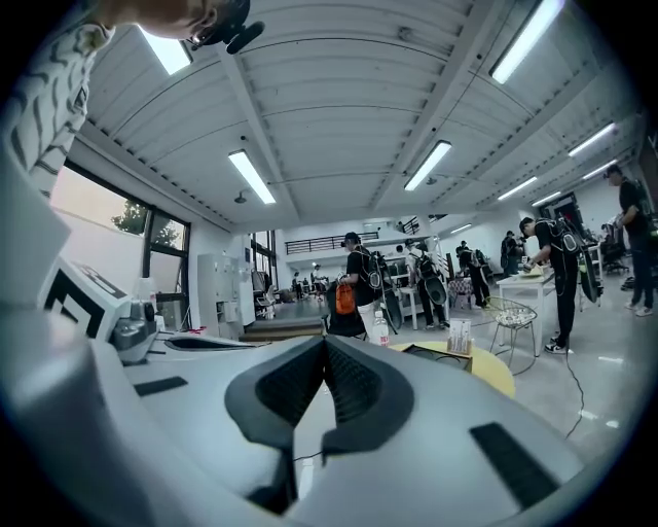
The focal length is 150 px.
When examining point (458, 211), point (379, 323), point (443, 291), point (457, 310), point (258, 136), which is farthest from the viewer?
point (458, 211)

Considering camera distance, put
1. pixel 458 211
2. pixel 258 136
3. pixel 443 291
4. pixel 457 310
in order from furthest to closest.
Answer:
1. pixel 458 211
2. pixel 457 310
3. pixel 443 291
4. pixel 258 136

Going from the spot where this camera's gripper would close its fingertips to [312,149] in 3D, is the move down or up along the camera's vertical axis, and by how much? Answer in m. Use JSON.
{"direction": "up", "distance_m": 1.630}

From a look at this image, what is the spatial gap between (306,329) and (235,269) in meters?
2.15

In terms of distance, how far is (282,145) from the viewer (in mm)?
1740

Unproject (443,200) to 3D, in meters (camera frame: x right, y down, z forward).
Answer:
(2.993, -1.629, 3.359)

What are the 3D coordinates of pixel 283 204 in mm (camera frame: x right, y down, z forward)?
(-1013, -1325, 3337)

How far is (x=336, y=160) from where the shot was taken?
2.17 meters

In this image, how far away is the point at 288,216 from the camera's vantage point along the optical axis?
12.799 feet

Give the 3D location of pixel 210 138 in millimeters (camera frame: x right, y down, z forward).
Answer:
(-1436, -1518, 1327)

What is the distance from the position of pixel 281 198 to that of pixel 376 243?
7.486 feet

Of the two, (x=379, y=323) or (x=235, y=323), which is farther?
(x=235, y=323)

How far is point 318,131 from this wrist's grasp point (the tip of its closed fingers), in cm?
224.3

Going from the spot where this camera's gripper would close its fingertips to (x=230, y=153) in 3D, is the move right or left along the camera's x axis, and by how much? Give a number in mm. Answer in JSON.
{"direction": "left", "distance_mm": 1048}

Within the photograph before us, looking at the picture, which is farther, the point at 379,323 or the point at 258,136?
the point at 258,136

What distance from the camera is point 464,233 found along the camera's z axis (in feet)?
12.55

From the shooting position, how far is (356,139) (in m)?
1.77

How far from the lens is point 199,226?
2774 millimetres

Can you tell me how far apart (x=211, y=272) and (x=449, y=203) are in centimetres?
610.7

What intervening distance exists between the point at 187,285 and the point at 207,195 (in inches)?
73.15

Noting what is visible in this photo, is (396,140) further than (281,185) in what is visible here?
No

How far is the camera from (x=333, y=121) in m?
1.47

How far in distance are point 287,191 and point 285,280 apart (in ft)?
9.93

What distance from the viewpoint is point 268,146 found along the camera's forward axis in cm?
151.3

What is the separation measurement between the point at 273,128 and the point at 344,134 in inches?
34.74

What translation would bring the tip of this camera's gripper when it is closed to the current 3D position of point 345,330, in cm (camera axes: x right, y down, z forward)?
(23.8, 82.6, 181.8)

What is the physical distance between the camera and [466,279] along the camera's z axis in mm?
2796
